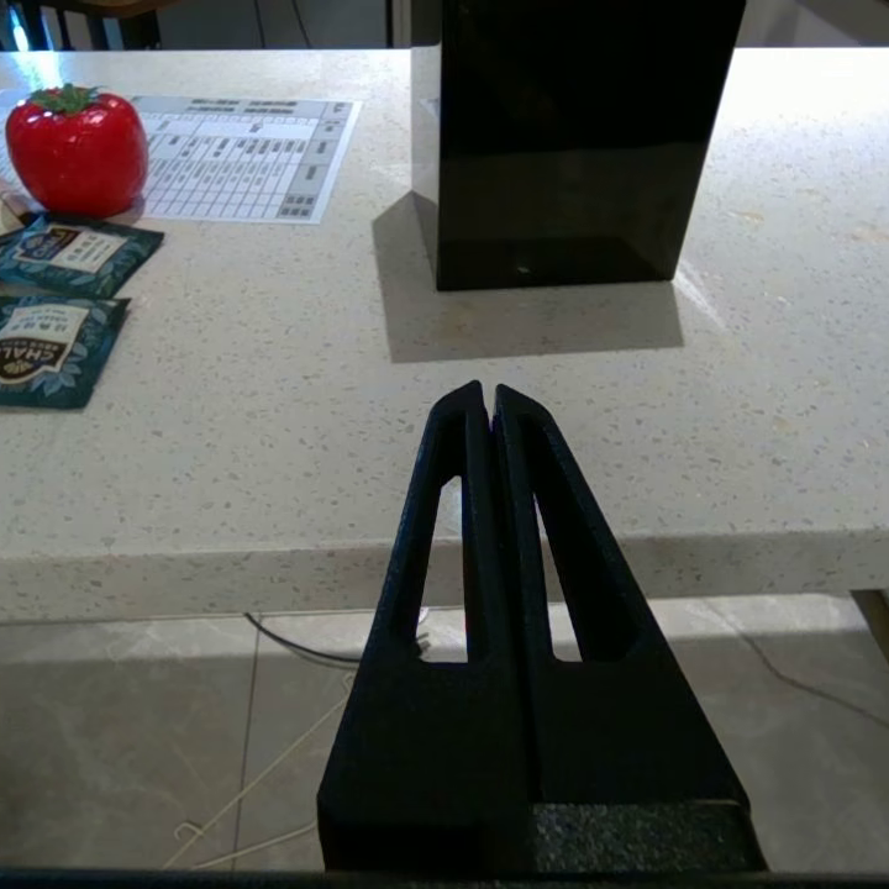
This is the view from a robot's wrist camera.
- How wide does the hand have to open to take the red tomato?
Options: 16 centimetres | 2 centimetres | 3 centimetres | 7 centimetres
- 7 centimetres
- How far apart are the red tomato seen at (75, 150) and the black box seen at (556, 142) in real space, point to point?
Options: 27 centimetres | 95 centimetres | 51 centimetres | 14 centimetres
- 27 centimetres
